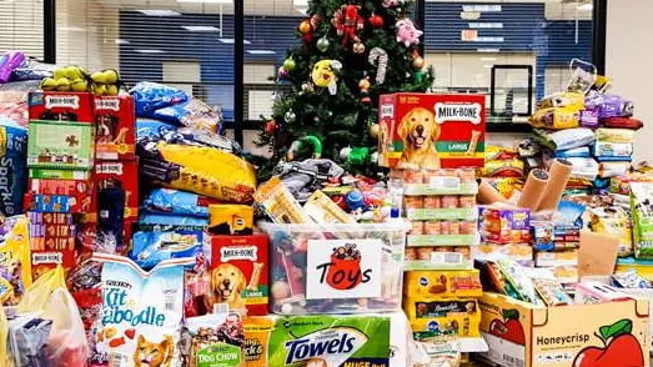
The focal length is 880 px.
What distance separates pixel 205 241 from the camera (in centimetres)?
379

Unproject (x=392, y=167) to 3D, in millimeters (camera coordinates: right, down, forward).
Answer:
(317, -75, 4215)

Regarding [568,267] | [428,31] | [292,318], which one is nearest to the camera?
[292,318]

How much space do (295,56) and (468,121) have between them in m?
1.49

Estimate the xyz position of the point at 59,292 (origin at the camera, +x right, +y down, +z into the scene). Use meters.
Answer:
(-1.05, 0.43, 3.48)

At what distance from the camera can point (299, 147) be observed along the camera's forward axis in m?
5.02

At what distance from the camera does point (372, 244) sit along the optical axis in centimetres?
376

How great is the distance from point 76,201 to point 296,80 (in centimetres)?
175

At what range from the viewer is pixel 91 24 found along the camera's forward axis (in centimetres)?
598

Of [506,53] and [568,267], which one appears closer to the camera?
[568,267]

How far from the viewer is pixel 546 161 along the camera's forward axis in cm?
570

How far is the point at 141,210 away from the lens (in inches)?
174

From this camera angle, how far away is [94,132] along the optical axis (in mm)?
4050

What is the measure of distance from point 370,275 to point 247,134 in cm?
253

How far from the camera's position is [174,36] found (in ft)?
19.7

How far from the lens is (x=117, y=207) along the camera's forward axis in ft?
13.7

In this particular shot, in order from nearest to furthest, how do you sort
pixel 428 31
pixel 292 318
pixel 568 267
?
pixel 292 318, pixel 568 267, pixel 428 31

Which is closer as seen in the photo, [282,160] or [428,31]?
[282,160]

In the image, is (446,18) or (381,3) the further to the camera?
(446,18)

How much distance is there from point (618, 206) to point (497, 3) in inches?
67.6

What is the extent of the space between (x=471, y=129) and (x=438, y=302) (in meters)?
0.84

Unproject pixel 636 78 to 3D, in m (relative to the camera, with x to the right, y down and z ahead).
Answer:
(2.19, -0.74, 6.19)

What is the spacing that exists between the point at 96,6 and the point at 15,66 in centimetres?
99
